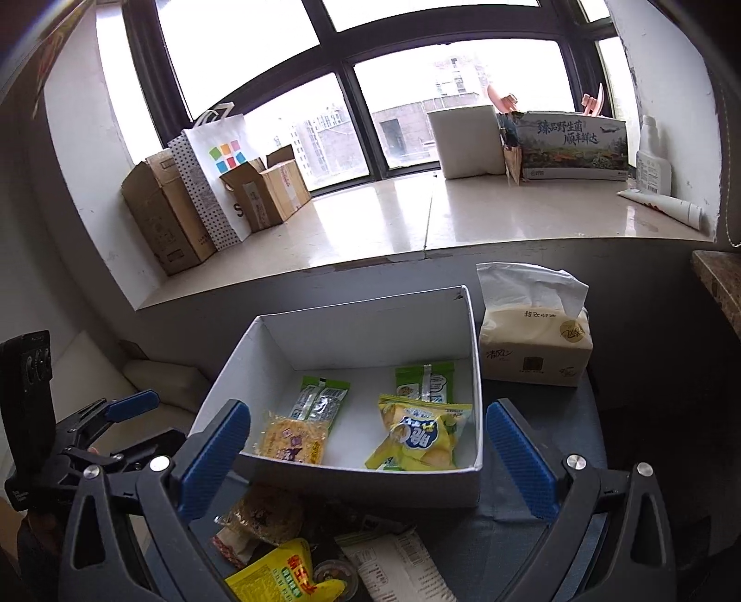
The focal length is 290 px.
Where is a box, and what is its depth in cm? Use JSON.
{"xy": [155, 193], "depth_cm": 60.8}
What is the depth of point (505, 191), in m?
0.48
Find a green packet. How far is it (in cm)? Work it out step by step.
Pixel: (428, 381)
Endpoints: (396, 382), (453, 382)
Apparent size = 453 - 396 = 57 px
Physical size ~ 7.4 cm
Distance from the camera = focal length * physical size / apparent size = 290 * 7.4 / 57 = 37.6 cm
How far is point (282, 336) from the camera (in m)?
0.41
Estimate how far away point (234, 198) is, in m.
0.73
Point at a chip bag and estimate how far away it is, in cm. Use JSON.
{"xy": [425, 431], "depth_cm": 24.1}
